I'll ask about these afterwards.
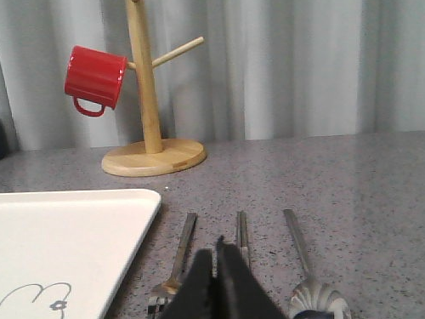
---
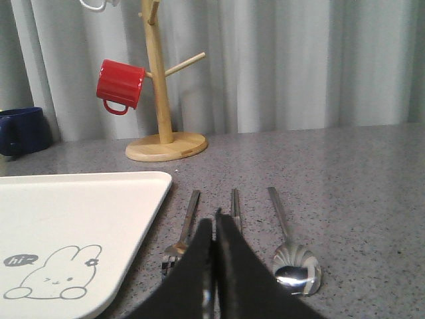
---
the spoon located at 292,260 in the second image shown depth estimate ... 0.260 m
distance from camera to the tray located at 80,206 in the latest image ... 0.399 m
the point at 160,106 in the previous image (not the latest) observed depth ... 0.684 m
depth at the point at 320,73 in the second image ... 0.630 m
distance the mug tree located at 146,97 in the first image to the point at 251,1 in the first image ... 0.208 m
